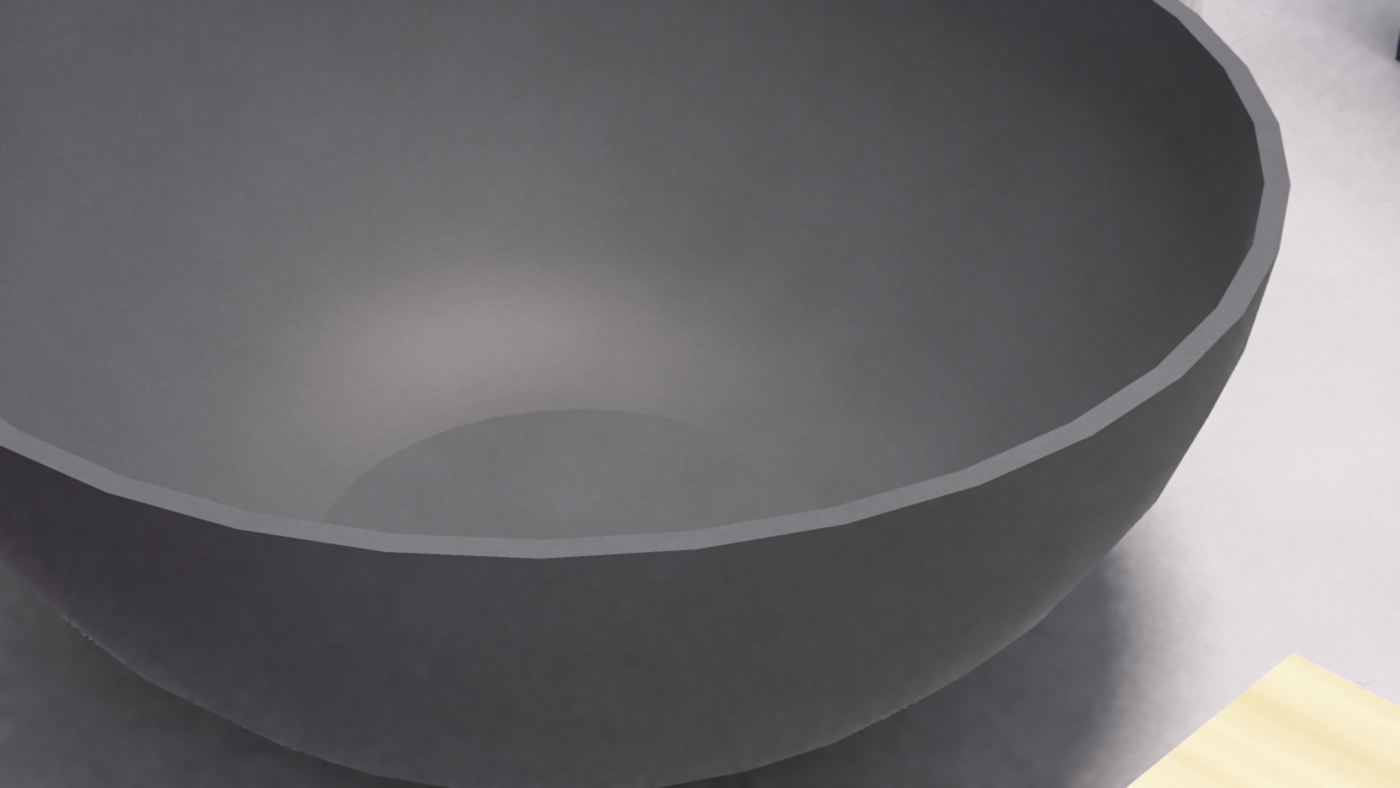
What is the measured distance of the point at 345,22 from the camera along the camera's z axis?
0.427 metres

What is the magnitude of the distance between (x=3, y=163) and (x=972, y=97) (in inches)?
5.18

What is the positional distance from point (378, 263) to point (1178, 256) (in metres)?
0.118

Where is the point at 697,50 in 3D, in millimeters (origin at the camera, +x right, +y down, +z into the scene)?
(0, -50, 434)

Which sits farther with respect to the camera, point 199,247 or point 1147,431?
point 199,247

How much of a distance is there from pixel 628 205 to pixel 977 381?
0.062 meters

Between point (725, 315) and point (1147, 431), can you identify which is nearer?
point (1147, 431)

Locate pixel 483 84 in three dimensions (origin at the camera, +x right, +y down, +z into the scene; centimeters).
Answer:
(-3.1, -4.5, 43.5)

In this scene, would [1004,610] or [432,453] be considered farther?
[432,453]

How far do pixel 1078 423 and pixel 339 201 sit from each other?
15.5cm

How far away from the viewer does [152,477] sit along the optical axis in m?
0.391

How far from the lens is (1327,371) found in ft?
1.435

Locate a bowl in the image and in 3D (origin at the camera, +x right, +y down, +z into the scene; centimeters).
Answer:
(603, 353), at (-1.4, -0.6, 42.9)

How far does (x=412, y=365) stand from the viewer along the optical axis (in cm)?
42.5

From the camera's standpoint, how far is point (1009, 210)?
1.345 feet

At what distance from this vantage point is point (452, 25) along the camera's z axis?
433 mm

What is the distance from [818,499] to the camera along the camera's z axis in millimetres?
403

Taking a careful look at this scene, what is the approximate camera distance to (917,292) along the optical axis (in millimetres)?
417
